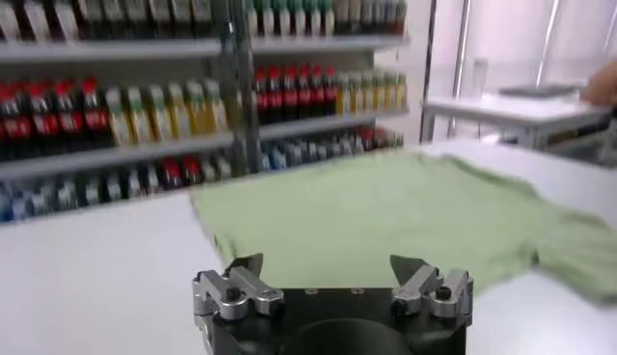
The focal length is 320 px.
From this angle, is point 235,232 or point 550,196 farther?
point 550,196

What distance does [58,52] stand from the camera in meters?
1.005

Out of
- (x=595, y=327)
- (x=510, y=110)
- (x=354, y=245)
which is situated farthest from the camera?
(x=510, y=110)

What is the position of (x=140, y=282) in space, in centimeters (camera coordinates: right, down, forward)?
(-20.5, 12.1, 38.5)

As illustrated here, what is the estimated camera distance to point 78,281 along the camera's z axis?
38.8 cm

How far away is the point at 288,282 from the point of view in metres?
0.379

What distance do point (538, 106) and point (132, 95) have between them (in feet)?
5.488

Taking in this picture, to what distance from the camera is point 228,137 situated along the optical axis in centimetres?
132.3

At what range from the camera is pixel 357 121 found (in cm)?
161.1

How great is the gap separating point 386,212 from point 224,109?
0.976m

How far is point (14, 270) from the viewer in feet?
1.344

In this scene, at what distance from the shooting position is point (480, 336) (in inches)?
11.95

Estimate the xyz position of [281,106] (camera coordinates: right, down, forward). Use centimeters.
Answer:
(-11.9, -34.3, 143.9)

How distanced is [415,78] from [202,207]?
217.7 cm

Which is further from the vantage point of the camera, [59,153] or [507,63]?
[507,63]

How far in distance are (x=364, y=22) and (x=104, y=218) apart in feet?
4.705

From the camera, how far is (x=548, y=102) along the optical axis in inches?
57.33

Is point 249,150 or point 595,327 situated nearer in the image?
point 595,327

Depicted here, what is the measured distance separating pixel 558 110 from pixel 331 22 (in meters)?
1.021

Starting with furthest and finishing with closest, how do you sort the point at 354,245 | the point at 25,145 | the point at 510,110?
1. the point at 510,110
2. the point at 25,145
3. the point at 354,245

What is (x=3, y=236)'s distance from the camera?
48.4 centimetres

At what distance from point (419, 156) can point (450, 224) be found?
313 mm

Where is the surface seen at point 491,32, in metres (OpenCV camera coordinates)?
(1.535, -1.261, 2.647)
